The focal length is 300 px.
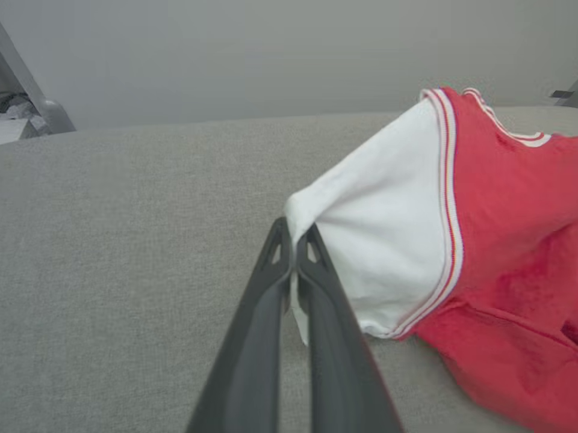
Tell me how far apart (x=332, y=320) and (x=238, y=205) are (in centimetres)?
24.2

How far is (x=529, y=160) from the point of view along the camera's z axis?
219mm

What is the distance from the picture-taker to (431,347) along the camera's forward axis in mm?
243

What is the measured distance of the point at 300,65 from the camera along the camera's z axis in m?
0.561

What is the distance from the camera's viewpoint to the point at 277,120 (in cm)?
40.6

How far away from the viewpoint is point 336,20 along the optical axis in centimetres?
49.9

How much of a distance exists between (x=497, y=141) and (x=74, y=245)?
358 millimetres

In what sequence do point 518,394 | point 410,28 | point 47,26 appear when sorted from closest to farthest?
point 518,394 < point 47,26 < point 410,28

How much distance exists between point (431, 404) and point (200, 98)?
23.82 inches

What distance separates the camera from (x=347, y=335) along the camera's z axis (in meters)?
0.064

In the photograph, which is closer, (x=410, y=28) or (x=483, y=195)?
(x=483, y=195)

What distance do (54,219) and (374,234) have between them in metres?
0.298

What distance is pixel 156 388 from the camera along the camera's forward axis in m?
0.207

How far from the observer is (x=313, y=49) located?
1.760 ft

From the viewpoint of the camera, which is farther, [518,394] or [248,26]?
[248,26]

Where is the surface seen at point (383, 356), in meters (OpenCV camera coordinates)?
(0.074, 0.111, 0.235)

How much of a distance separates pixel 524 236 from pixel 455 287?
72 millimetres

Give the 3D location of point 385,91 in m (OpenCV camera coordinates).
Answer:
(0.209, -0.274, 0.635)

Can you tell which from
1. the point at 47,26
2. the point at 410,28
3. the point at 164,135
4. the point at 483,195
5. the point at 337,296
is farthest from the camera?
the point at 410,28

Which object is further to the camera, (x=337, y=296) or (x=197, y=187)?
(x=197, y=187)

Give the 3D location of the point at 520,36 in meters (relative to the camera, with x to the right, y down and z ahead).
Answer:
(0.466, -0.363, 0.566)

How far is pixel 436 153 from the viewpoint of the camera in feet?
0.512

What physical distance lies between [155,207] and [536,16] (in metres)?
0.757
